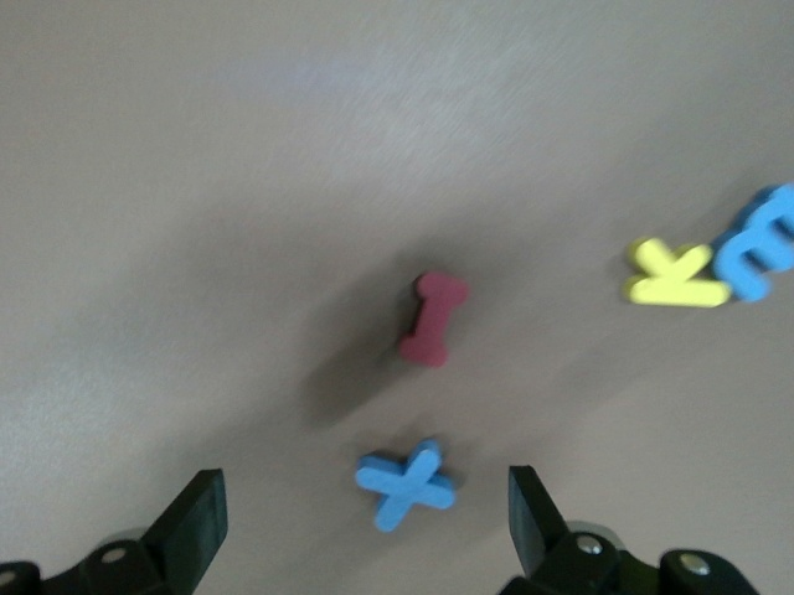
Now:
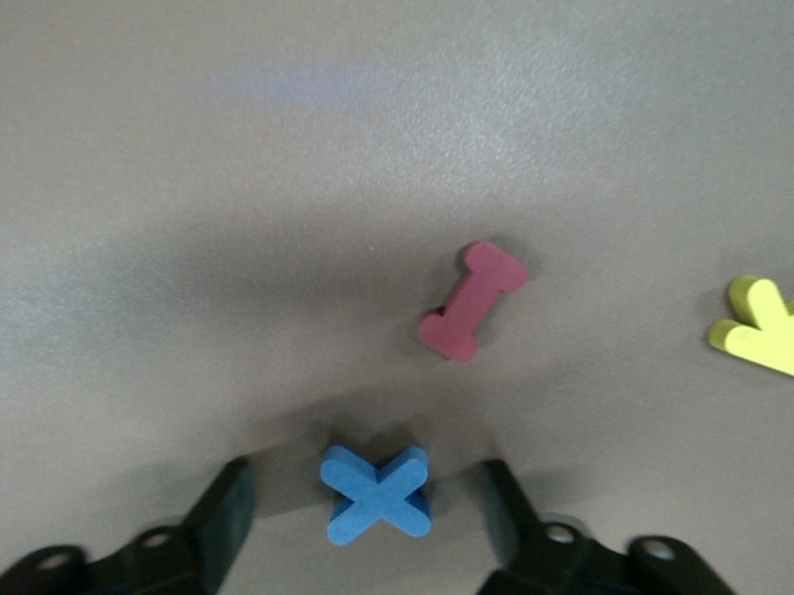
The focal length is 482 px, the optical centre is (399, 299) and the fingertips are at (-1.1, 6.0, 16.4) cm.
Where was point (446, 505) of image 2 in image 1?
[461, 478]
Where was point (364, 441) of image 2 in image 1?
[384, 446]
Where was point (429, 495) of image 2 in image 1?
[446, 472]
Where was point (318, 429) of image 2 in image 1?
[346, 447]
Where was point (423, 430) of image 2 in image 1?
[428, 423]
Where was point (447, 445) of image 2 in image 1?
[449, 431]
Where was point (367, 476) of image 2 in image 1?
[394, 473]
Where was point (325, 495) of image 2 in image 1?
[366, 496]
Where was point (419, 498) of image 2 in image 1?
[439, 477]
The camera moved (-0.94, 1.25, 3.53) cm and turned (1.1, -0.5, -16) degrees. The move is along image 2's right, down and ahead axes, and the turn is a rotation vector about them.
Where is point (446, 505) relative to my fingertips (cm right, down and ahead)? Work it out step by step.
In image 1: (461, 478)
Lens distortion: small
Without the rotation = (461, 478) rotated by (-1.1, 0.5, 16) degrees = (412, 499)
Disparity in x = 412 - 446 = -34 px
Pixels from centre = 412 - 399 = 13 px
Depth = (focal length * move right - pixels from centre * move ahead) / disparity = (482 * (-0.94) - 13 * 3.53) / (-34) = (-453.08 - 45.89) / (-34) = -498.97 / (-34) = 14.7 cm
Right of the camera = (x - centre x) * depth / focal length = (446 - 399) * 14.7 / 482 = 1.4 cm
Down from the camera = (y - centre y) * depth / focal length = (505 - 299) * 14.7 / 482 = 6.3 cm
From the fingertips = (right, down, depth) - fingertips = (1.4, 6.3, 14.7) - (-1.1, 6.0, 16.4) = (2.5, 0.3, -1.7) cm
Would the fingertips close on that exact spot? maybe
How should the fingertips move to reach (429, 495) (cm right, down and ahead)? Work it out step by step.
In image 1: (446, 472)
Lens distortion: small
Without the rotation = (446, 472) rotated by (-1.1, 0.5, 16) degrees = (399, 489)
Disparity in x = 399 - 429 = -30 px
Pixels from centre = 399 - 399 = 0 px
Depth = (focal length * move right - pixels from centre * move ahead) / disparity = (482 * (-0.94) - 0 * 3.53) / (-30) = (-453.08 - 0) / (-30) = -453.08 / (-30) = 15.1 cm
Right of the camera = (x - centre x) * depth / focal length = (429 - 399) * 15.1 / 482 = 0.9 cm
Down from the camera = (y - centre y) * depth / focal length = (495 - 299) * 15.1 / 482 = 6.1 cm
From the fingertips = (right, down, depth) - fingertips = (0.9, 6.1, 15.1) - (-1.1, 6.0, 16.4) = (2.0, 0.1, -1.3) cm
Would the fingertips close on that exact spot? maybe
